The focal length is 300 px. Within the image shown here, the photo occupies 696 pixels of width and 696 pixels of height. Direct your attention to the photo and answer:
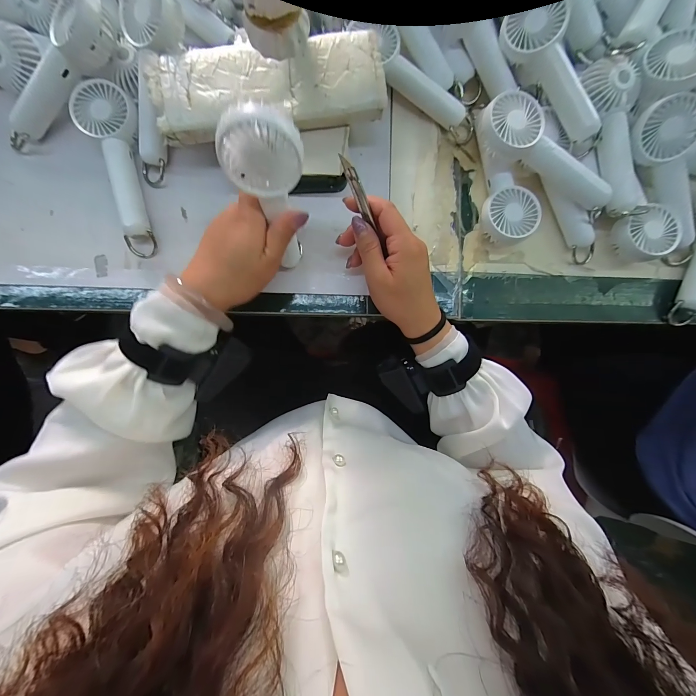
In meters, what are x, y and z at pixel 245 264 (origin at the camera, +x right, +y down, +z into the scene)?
(-0.084, -0.069, 0.247)

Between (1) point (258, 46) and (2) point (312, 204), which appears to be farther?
(2) point (312, 204)

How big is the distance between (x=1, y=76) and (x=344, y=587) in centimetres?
53.3

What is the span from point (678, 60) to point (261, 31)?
0.38 meters

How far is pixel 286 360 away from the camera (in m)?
0.46

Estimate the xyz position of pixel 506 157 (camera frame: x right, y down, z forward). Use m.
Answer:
(0.157, -0.189, 0.296)

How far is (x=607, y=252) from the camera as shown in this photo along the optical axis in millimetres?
335

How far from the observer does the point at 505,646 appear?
0.14m

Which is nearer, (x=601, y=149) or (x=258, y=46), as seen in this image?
(x=258, y=46)

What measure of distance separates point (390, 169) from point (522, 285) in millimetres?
197

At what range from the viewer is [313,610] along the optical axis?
5.79 inches

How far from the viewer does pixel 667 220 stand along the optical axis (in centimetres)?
30.9

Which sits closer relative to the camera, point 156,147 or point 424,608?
point 424,608

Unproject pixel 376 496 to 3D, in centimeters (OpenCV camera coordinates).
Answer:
(2.0, 10.5, 21.2)

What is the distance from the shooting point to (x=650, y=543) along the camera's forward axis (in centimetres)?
110.6

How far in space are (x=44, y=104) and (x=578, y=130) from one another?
1.740 ft

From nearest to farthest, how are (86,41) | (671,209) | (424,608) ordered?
(424,608) < (86,41) < (671,209)

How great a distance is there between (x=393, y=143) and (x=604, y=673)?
42.6 centimetres

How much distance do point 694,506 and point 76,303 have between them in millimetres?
796

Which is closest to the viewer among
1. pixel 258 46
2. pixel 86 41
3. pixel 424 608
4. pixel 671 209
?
pixel 424 608

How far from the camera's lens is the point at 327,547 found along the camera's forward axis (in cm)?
17.1

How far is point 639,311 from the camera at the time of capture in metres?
0.34

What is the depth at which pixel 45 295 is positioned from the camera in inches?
12.40
